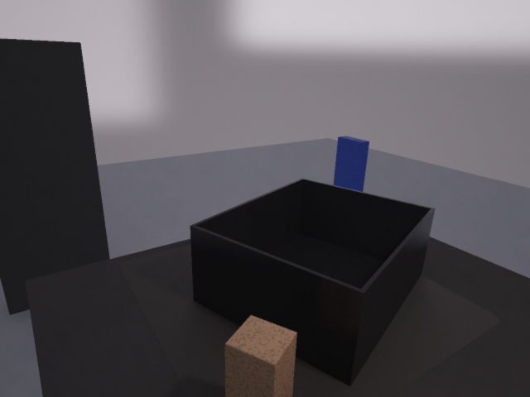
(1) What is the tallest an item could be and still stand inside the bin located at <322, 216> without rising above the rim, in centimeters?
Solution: 12.0cm.
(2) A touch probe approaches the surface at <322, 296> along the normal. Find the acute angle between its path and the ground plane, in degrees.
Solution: 0°.
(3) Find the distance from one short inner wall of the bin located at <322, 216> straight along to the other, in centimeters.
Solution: 29.1cm.
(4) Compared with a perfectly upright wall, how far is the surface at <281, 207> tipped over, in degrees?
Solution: 0°.
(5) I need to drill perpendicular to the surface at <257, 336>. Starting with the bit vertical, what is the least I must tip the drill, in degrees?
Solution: 0°.
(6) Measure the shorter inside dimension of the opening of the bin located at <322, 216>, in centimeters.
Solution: 24.4cm.
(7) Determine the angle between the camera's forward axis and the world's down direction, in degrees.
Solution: 70°.
